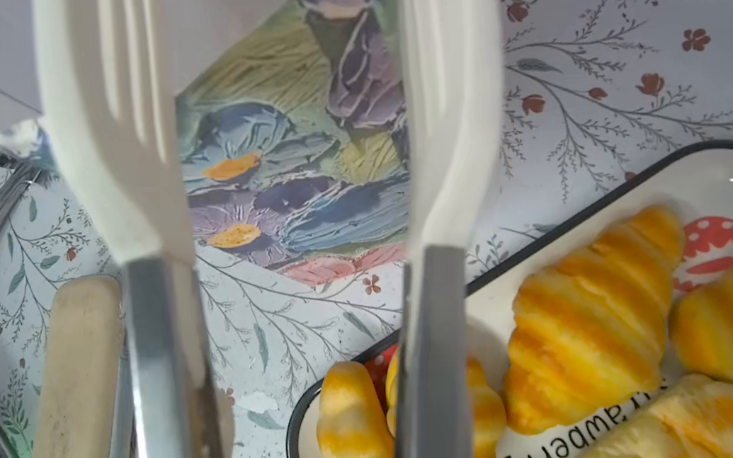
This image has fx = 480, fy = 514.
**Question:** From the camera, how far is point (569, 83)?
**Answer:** 36.0 centimeters

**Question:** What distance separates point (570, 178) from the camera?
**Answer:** 34.6 centimeters

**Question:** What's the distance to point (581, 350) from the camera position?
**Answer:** 27.7 centimeters

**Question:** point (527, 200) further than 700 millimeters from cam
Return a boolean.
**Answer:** false

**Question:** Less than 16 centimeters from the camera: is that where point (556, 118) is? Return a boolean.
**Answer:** false

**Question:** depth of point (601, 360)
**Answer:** 27.5 centimeters

